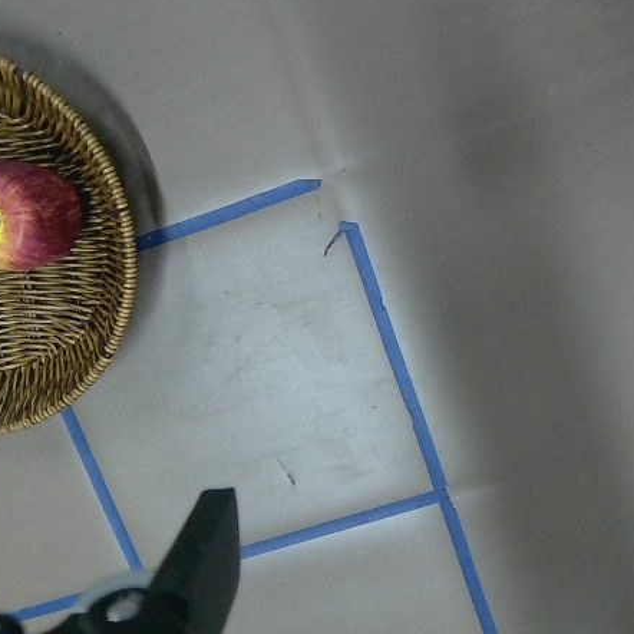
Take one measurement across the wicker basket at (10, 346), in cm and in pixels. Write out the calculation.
Physical span: about 21.9 cm
Edge pixels: (22, 71), (22, 426)
Span in the image = 426 - 71 = 355 px
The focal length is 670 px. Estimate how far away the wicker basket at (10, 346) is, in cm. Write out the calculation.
Depth = focal length * physical span / span in the image = 670 * 21.9 / 355 = 41.3 cm
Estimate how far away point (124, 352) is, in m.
0.458
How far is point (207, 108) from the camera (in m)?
0.423
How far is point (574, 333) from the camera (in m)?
0.442
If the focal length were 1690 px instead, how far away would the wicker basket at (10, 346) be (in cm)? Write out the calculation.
Depth = focal length * physical span / span in the image = 1690 * 21.9 / 355 = 104.3 cm
